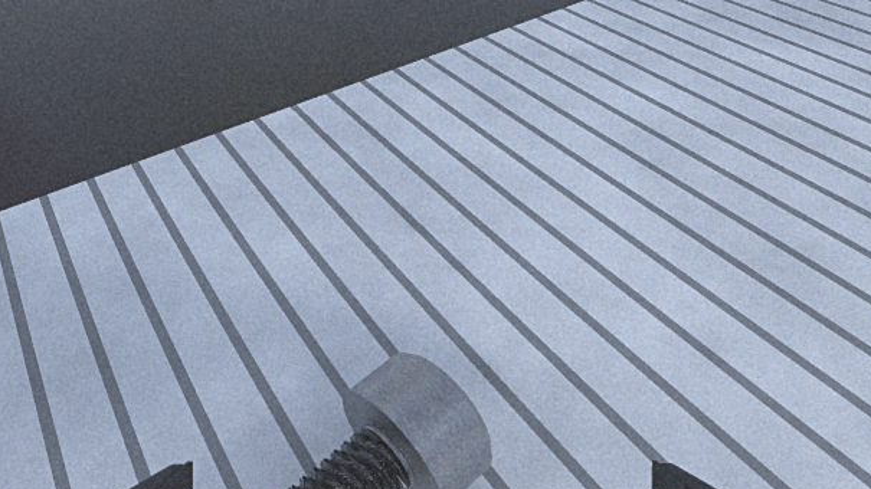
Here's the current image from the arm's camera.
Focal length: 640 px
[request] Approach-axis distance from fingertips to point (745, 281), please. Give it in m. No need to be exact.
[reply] 0.09 m
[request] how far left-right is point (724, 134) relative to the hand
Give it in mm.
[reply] Right: 134 mm
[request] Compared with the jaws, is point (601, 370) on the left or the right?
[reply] Right
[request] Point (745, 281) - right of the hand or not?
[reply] Yes
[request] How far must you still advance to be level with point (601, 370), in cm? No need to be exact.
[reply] 7 cm
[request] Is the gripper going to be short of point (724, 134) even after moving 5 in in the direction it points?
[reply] Yes
